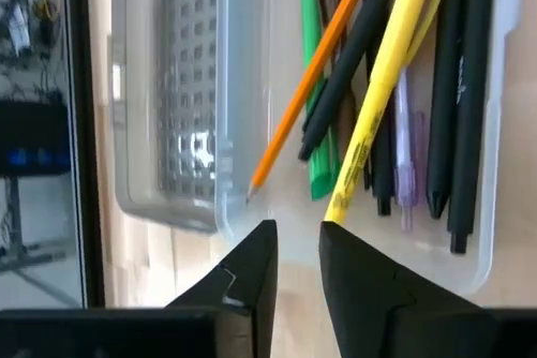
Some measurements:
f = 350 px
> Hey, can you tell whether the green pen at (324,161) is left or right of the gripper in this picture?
right
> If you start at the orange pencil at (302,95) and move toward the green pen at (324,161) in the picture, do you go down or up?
down
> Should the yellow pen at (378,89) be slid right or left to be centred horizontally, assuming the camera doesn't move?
left
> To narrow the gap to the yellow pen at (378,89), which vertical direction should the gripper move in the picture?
up
